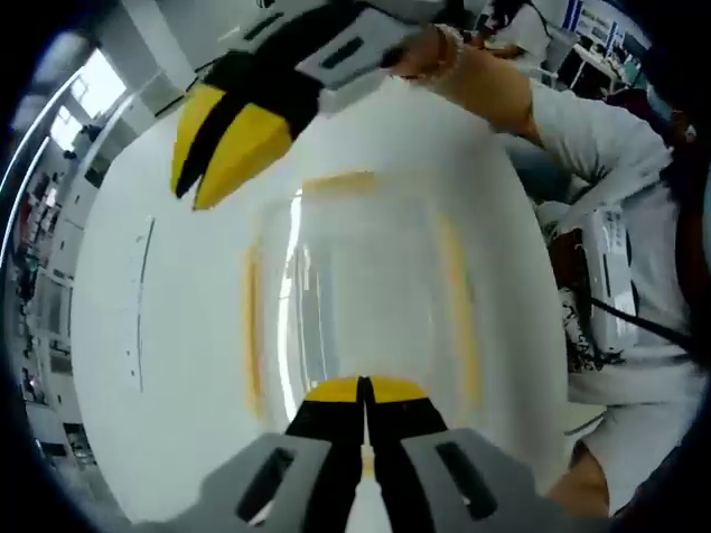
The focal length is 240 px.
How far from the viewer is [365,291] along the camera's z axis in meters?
0.218

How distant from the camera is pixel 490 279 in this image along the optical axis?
0.204 meters

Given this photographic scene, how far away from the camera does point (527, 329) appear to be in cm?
18.2

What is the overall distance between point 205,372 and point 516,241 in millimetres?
378

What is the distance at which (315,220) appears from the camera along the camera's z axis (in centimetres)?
24.8

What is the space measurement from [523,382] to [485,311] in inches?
3.43

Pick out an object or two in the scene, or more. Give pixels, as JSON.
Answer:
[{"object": "white table", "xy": [166, 368]}, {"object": "clear plastic storage box", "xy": [356, 290]}]

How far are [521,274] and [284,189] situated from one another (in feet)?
0.927

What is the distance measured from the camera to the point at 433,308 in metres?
0.205

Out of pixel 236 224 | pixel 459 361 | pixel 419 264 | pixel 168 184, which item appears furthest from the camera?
pixel 168 184

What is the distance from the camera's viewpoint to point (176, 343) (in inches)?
9.02

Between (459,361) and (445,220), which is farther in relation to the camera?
(445,220)

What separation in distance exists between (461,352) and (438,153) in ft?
0.743

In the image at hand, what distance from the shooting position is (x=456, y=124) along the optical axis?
10.62 inches

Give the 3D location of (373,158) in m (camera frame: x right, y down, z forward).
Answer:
(0.021, -0.130, 0.264)

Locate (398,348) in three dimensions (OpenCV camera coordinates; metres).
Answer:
(0.037, 0.073, 0.198)

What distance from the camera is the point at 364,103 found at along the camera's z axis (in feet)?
0.996

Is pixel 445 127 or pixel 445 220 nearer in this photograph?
pixel 445 220
